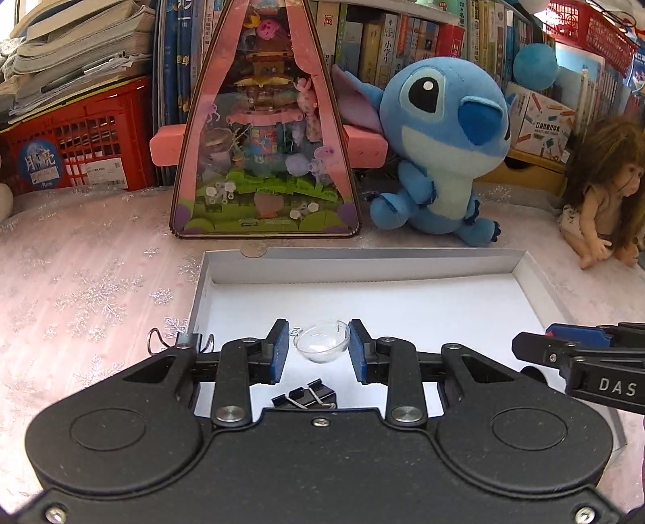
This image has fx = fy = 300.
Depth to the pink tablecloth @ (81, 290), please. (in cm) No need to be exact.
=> It's 20 centimetres away.
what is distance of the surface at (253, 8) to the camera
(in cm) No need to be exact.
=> It's about 15 centimetres away.
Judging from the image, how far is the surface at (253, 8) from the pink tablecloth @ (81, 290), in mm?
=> Best guess: 265 millimetres.
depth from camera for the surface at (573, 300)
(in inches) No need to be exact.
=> Roughly 10 inches.
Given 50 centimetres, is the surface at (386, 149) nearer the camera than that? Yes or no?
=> Yes.
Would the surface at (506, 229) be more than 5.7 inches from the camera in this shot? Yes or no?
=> Yes.
